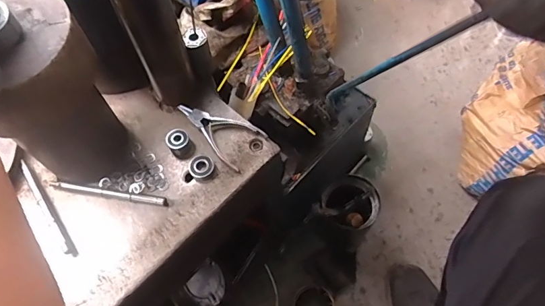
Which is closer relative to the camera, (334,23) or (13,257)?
(13,257)

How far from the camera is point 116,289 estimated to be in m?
0.493

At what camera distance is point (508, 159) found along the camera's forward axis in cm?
88.2

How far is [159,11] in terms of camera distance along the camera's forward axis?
0.478m

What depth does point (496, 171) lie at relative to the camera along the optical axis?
0.907 metres

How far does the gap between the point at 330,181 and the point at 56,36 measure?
2.517 feet

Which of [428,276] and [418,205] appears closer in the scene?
[428,276]

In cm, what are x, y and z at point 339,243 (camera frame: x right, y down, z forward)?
(15.4, 20.9, 92.9)

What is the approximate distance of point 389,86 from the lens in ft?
3.717

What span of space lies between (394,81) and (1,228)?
1.048 metres

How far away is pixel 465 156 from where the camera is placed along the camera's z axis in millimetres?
981

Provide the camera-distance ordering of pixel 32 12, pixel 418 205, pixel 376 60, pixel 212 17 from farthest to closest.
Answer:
pixel 376 60, pixel 418 205, pixel 212 17, pixel 32 12

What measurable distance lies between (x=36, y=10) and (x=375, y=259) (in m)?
0.806

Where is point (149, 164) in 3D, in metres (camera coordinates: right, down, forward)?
(-0.172, 0.017, 0.568)

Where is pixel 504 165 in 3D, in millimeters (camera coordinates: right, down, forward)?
(514, 28, 891)

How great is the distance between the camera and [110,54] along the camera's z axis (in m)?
0.589

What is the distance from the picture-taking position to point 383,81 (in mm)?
1137

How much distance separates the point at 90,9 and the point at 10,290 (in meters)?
0.415

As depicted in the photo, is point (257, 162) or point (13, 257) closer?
point (13, 257)

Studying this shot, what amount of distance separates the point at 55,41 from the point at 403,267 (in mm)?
794

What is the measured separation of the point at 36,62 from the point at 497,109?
2.978 ft

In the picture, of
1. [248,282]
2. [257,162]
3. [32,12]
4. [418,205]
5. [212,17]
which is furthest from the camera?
[418,205]

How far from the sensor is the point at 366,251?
94.0 cm
